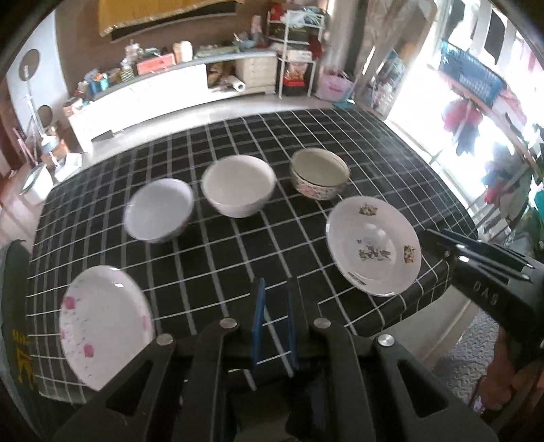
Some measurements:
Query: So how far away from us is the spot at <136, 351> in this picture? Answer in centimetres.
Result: 19.0 cm.
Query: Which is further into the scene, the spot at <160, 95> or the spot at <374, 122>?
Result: The spot at <160, 95>.
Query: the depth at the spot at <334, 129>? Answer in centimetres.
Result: 52.2 cm.
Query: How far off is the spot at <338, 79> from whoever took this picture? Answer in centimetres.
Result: 140.4 cm.
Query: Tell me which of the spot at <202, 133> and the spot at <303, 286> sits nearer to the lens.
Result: The spot at <303, 286>.
